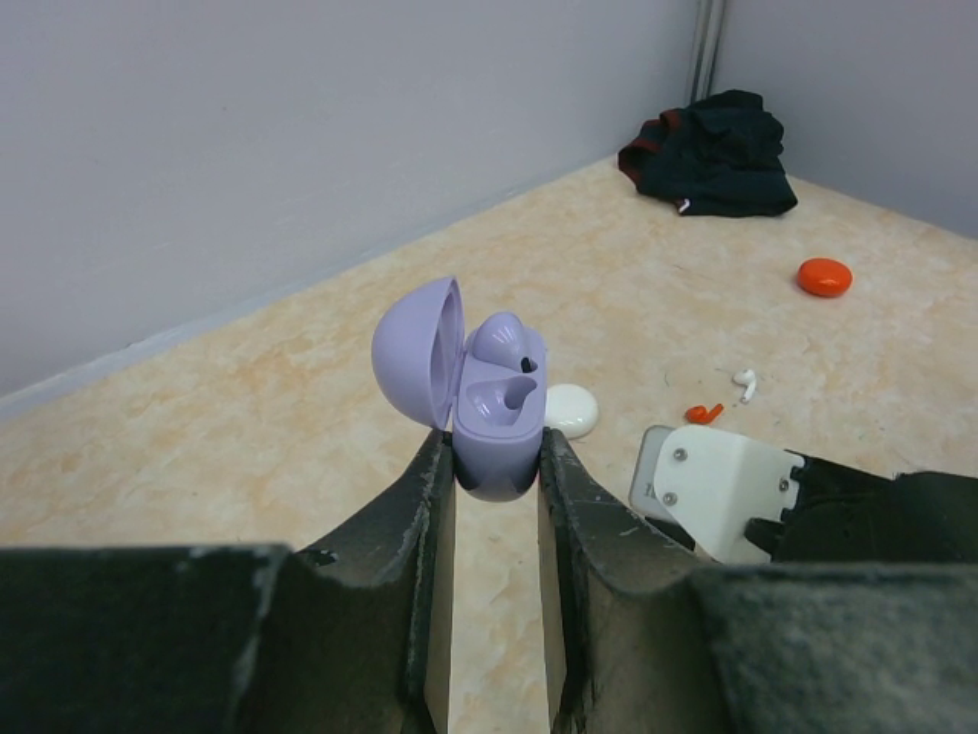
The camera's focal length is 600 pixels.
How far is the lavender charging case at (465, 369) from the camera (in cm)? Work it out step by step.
Actual span: about 4.5 cm
Endpoints: (403, 298), (539, 454)
Span in pixels = sqrt((539 - 403)^2 + (454 - 298)^2) = 207 px
Depth = focal length * actual span / span in pixels = 600 * 4.5 / 207 = 13.0 cm
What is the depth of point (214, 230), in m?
0.561
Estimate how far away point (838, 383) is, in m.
0.495
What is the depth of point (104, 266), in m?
0.519
